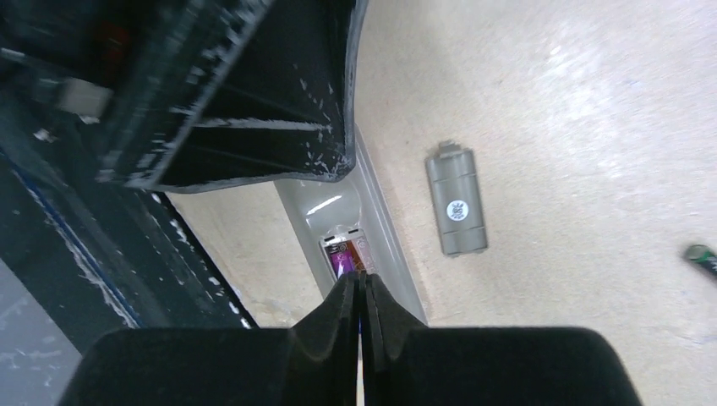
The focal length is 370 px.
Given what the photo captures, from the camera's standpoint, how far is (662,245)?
0.626 feet

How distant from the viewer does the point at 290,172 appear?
12.3 cm

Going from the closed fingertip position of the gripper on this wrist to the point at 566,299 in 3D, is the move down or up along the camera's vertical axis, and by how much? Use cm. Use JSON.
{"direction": "down", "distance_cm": 2.5}

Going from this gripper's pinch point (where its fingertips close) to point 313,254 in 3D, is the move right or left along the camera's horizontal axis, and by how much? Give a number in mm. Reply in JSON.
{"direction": "left", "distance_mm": 27}

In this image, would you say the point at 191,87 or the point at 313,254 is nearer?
the point at 191,87

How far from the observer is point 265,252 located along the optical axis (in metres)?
0.21

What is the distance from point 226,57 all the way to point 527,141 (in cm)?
15.9

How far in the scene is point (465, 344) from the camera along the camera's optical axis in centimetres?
3.3

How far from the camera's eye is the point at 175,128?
2.86 inches

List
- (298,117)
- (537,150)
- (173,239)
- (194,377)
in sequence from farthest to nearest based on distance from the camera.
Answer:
1. (173,239)
2. (537,150)
3. (298,117)
4. (194,377)

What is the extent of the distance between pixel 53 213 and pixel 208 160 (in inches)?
7.21

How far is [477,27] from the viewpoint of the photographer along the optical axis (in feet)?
0.56

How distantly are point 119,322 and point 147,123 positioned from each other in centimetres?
21.2

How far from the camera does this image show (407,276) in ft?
0.68

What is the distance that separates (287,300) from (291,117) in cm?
14.6

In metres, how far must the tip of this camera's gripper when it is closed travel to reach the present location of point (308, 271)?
0.07

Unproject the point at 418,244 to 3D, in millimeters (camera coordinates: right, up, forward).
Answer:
(30, -20, 203)

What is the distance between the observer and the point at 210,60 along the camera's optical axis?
64 millimetres

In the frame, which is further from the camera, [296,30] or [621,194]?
[621,194]

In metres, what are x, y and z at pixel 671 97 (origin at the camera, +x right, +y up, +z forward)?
(0.145, 0.052, 0.172)

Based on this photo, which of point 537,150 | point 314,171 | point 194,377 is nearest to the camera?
point 194,377

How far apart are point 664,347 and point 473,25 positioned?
8.12 inches

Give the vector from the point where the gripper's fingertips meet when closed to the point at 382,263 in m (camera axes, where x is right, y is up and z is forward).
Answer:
(0.011, -0.004, 0.055)

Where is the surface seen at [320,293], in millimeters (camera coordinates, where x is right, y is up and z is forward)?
(-27, -50, 217)

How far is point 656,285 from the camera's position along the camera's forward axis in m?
0.20

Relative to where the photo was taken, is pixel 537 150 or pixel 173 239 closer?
pixel 537 150
